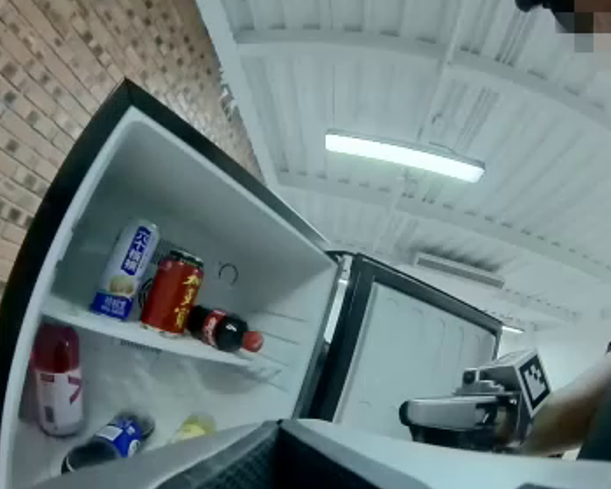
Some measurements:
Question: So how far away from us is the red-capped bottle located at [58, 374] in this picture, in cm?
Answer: The red-capped bottle located at [58, 374] lies at roughly 23.0cm from the camera.

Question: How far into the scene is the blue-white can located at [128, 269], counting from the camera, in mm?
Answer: The blue-white can located at [128, 269] appears at a camera distance of 295mm.

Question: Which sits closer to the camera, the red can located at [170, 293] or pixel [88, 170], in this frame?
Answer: Of pixel [88, 170] and the red can located at [170, 293], the one nearer the lens is pixel [88, 170].

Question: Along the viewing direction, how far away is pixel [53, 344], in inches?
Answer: From where the picture was taken, pixel [53, 344] is about 9.6in away.

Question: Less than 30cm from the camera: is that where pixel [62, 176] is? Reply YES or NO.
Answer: YES

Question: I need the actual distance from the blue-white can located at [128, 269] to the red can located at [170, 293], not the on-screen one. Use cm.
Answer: The direct distance between the blue-white can located at [128, 269] and the red can located at [170, 293] works out to 7.3cm.

